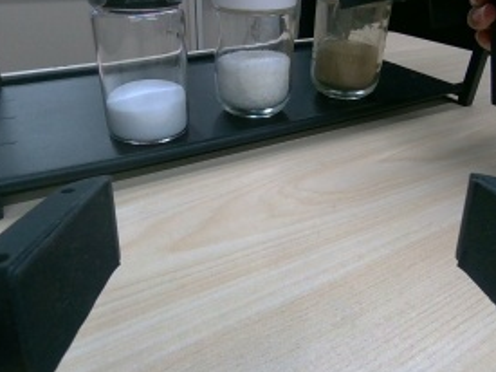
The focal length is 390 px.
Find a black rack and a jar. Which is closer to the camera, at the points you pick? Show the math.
Black rack: pixel (49, 147), depth ≈ 25.7 cm
Jar: pixel (350, 29), depth ≈ 30.3 cm
Depths: 25.7 < 30.3
Closer: black rack
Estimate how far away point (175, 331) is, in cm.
15.0
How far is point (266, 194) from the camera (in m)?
0.233
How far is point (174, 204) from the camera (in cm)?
22.2
